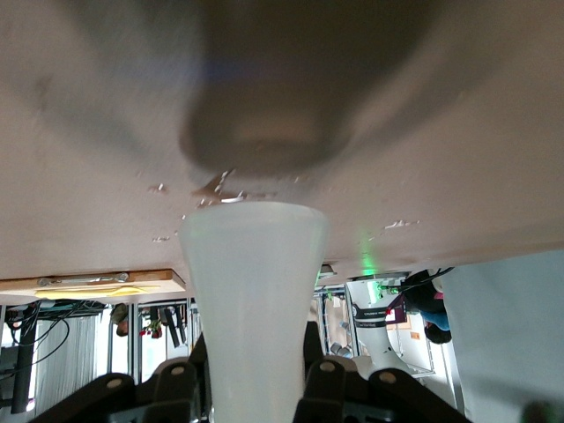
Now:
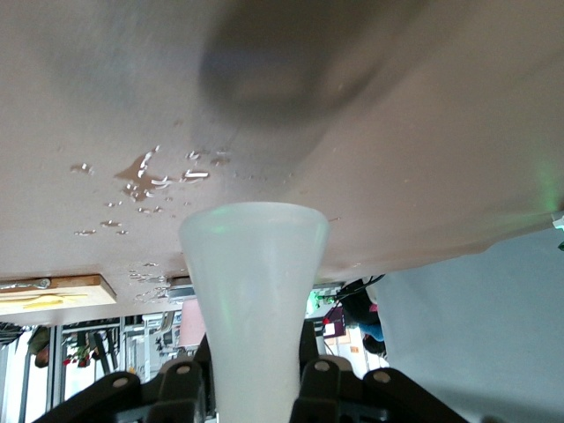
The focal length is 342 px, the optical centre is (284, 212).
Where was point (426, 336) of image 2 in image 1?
[500, 330]
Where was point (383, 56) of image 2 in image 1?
[530, 55]
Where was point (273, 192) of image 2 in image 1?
[353, 201]
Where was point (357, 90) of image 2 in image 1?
[481, 97]
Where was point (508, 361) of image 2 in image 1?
out of view
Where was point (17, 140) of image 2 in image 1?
[98, 168]
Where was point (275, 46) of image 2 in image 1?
[389, 56]
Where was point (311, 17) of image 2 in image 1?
[445, 17]
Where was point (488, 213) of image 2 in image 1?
out of view
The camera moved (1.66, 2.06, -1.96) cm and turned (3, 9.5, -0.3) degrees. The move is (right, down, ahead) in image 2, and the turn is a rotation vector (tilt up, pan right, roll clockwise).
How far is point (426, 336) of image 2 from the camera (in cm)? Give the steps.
Match in image 1: (500, 330)
Lens distortion: small
With the camera's turn undone = (500, 330) rotated by (-3, -9.5, 0.3) degrees = (430, 340)
Shift in x = 430 − 426 = 4 px, too small to triangulate
Depth ≈ 182.2 cm
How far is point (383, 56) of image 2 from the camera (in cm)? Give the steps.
Match in image 1: (530, 55)
Lens distortion: small
With the camera's turn undone = (530, 55) rotated by (-3, -9.5, 0.3) degrees = (449, 91)
Shift in x = 449 − 383 = 66 px
Pixels from centre = 449 − 284 = 165 px
Depth = (focal length × move right − pixels from centre × move ahead) / shift = (342 × 1.66 − 165 × (-1.96)) / 66 = (567.72 − (-323.4)) / 66 = 891.12 / 66 = 13.5 cm
